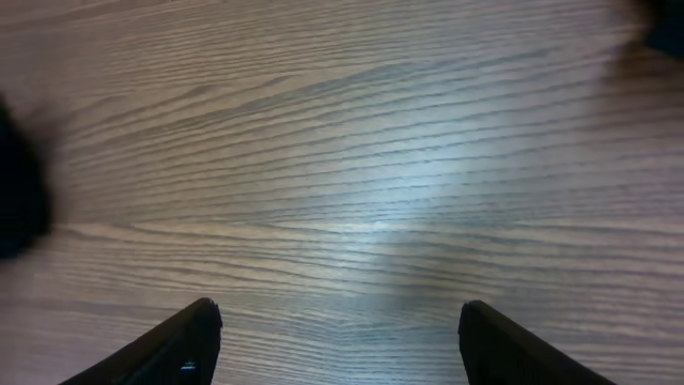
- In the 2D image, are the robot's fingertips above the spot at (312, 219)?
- No.
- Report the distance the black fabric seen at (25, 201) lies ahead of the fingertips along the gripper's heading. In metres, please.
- Approximately 0.224 metres.
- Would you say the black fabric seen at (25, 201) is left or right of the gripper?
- From what I can see, left.
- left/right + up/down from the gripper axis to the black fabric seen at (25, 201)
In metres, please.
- Shift 0.305 metres to the left and 0.076 metres down.
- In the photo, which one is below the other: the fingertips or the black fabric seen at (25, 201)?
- The fingertips appear below the black fabric seen at (25, 201) in the photo.
